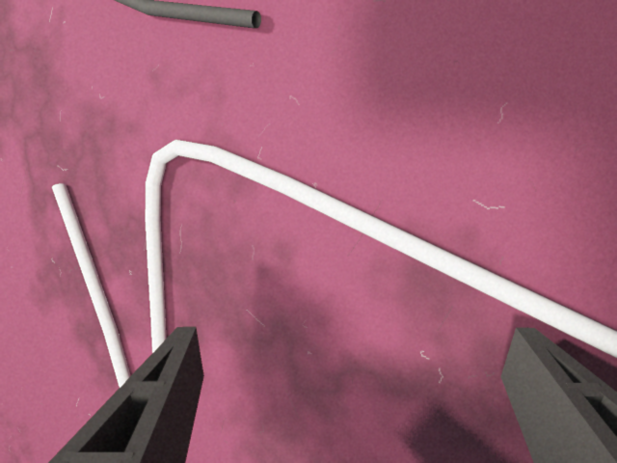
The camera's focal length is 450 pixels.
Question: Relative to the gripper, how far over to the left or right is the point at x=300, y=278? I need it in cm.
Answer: It's 1.3 cm left.

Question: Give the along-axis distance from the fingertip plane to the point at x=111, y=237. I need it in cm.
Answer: About 7.3 cm.

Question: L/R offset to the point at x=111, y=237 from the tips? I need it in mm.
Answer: Should be 85 mm left.

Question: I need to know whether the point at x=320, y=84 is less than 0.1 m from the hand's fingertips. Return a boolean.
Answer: true

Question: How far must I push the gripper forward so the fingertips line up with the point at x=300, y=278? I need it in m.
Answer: 0.033 m along the approach axis.

